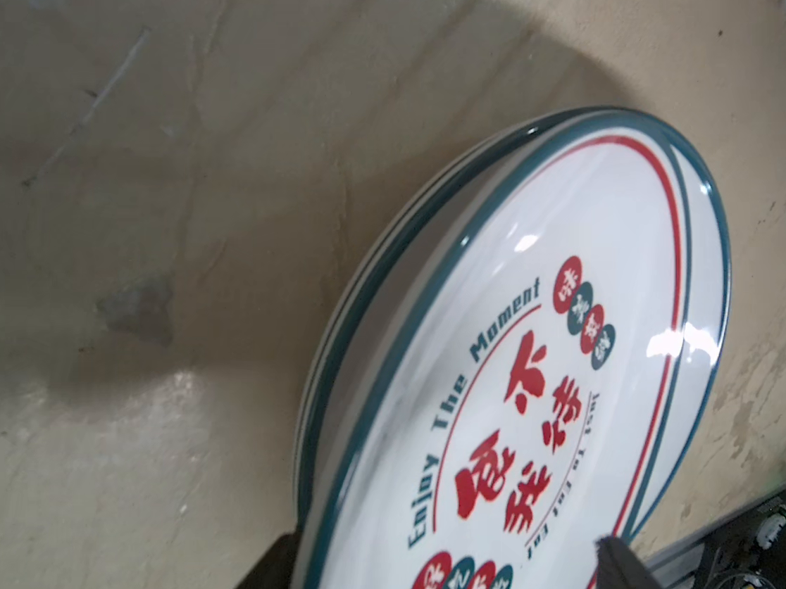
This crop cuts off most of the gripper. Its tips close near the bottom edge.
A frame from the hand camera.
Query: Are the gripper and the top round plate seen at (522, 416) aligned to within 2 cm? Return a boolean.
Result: false
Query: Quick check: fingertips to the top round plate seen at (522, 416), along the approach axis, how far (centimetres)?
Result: 6.4 cm
